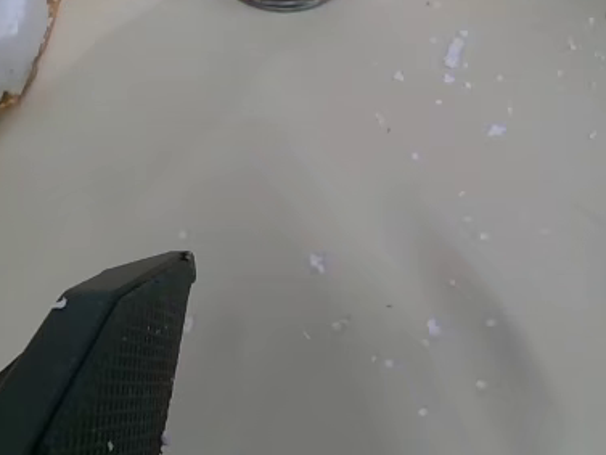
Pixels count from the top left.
pixel (315, 364) camera depth ... 171 mm
pixel (320, 348) depth value ... 173 mm
pixel (320, 348) ↔ pixel (442, 39) distance ... 134 mm
pixel (462, 8) ↔ pixel (180, 282) distance ... 197 mm
pixel (491, 73) camera depth ... 231 mm
